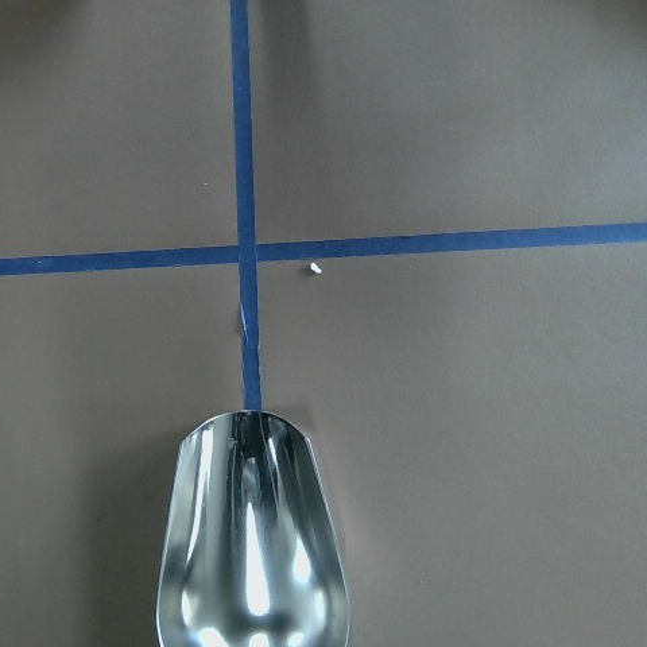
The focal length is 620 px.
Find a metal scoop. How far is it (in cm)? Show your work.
Pixel: (251, 576)
Endpoints: (167, 529), (332, 529)
Size in pixels = 332 - 167 = 165 px
Actual size: about 8.7 cm
Depth = focal length * actual size / size in pixels = 620 * 8.7 / 165 = 32.7 cm
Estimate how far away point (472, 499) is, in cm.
34.1
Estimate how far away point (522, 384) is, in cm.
33.9
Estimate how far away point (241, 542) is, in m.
0.33
